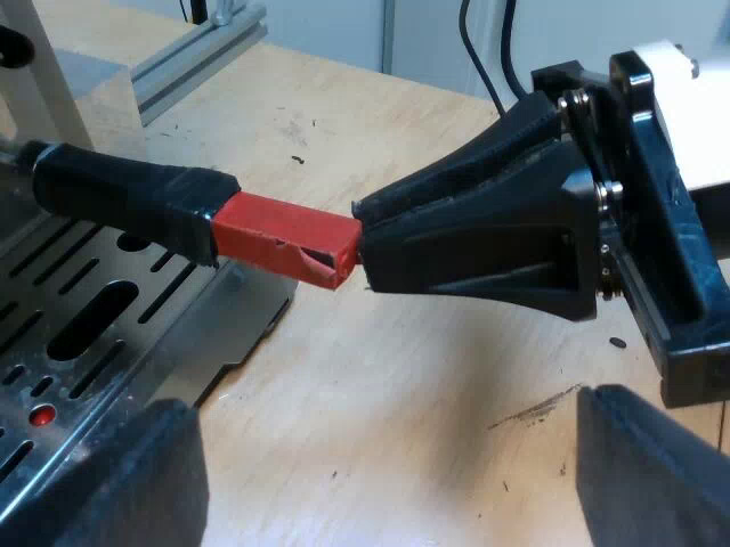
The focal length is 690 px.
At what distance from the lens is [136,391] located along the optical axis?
31.1 cm

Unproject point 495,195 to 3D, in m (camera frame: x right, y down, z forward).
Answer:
(0.035, -0.027, 0.199)

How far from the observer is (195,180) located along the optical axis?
9.31 inches

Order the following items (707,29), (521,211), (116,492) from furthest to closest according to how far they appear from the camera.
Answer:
(707,29)
(521,211)
(116,492)

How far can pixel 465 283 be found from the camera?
211 millimetres

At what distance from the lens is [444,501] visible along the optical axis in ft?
1.100

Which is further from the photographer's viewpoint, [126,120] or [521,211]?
[126,120]

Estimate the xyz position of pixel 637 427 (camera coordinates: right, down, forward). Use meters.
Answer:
(0.037, 0.019, 0.097)

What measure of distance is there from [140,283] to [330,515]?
0.150 m

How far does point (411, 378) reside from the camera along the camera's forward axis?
1.276 feet

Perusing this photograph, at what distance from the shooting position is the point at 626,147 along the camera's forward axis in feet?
0.625

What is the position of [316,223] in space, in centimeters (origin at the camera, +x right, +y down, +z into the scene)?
(-1.8, -2.1, 21.9)

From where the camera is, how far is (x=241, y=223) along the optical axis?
222 mm

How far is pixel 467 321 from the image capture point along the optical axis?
42.3 cm

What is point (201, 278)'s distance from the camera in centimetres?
35.9

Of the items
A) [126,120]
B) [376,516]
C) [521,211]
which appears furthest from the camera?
[126,120]

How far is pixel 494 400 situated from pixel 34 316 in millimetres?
239

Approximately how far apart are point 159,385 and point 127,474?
239 mm

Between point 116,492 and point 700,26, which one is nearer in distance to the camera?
point 116,492

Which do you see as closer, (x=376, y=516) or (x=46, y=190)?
(x=46, y=190)

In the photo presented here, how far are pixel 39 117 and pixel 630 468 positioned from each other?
0.363m

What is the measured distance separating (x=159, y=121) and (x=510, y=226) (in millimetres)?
446
